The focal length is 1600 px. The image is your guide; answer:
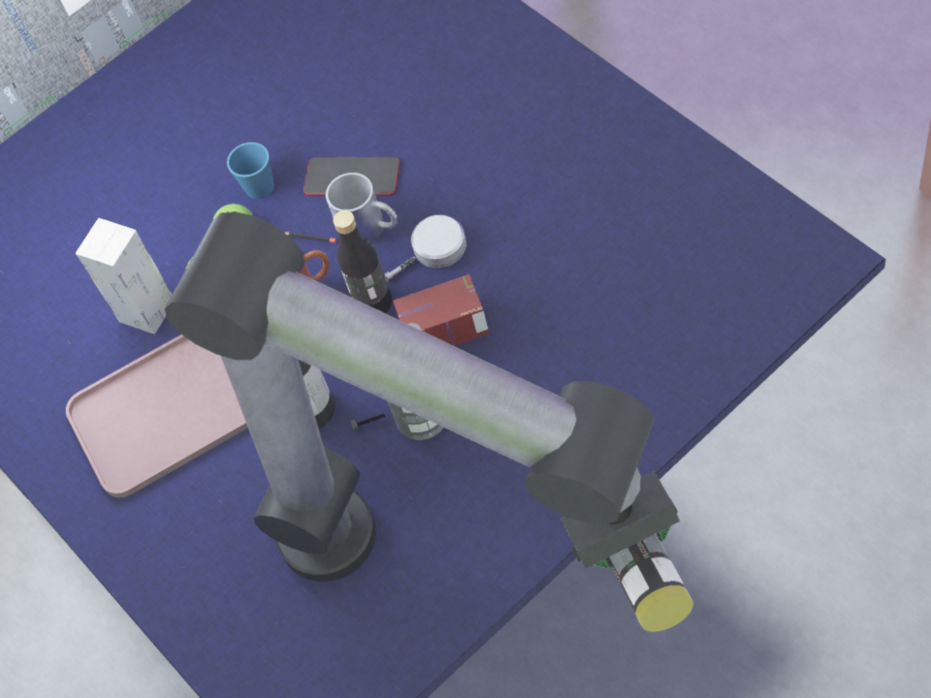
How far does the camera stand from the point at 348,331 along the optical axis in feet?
5.534

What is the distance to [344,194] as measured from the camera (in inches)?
101.80

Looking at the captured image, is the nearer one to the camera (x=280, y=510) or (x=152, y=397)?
(x=280, y=510)

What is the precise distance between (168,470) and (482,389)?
2.854 ft

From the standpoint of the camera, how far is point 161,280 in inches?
99.71

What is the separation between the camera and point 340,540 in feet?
7.471

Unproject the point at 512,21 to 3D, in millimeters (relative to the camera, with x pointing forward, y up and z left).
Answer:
(2789, 572, -82)

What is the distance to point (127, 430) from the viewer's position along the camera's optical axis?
2.476 meters

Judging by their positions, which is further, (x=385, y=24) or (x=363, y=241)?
(x=385, y=24)

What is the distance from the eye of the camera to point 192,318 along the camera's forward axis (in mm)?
1676

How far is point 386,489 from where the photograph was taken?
236.3cm

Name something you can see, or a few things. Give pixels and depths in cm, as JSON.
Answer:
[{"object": "bottle", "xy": [361, 265], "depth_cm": 239.6}, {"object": "box", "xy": [445, 311], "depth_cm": 241.8}]

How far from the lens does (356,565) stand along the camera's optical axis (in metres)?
2.291

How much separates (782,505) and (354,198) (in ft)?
3.870

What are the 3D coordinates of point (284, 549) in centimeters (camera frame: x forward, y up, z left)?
(229.8, -28.8, 26.0)

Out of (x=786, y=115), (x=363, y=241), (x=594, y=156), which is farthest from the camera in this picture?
(x=786, y=115)

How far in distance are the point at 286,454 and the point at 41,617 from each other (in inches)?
61.73

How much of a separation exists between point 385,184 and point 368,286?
0.868ft
